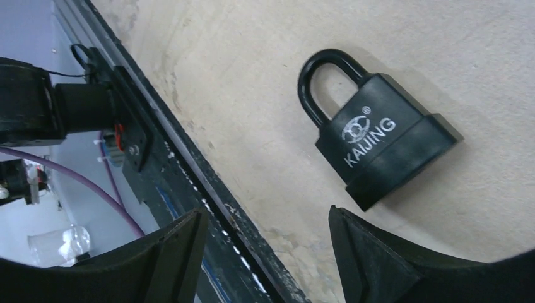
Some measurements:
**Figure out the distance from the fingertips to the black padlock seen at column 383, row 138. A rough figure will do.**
7 centimeters

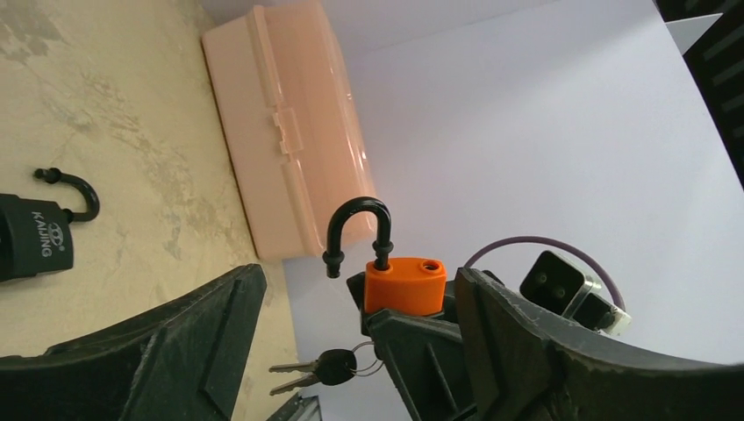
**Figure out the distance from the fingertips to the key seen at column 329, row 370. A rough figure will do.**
11 centimeters

